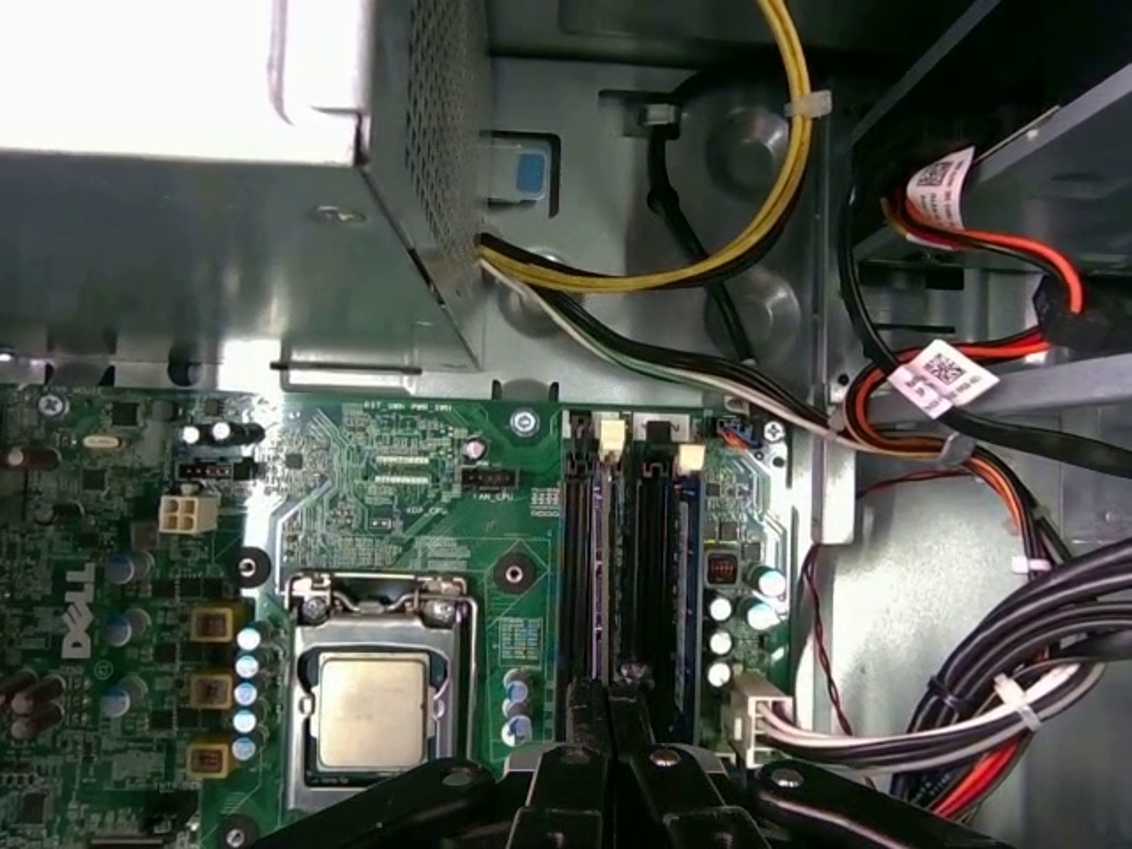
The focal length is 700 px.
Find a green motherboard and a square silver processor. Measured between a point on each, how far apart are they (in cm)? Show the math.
Green motherboard: pixel (285, 600), depth ~ 19.3 cm
Square silver processor: pixel (372, 720), depth ~ 19.2 cm
Offset across the image ~ 4.1 cm
Depth offset = 19.3 - 19.2 = 0.1 cm
Distance = sqrt(offset across the image**2 + depth offset**2) = sqrt(4.1**2 + 0.1**2) = 4.1 cm
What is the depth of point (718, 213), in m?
0.219
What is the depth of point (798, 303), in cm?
21.8
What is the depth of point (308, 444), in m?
0.200
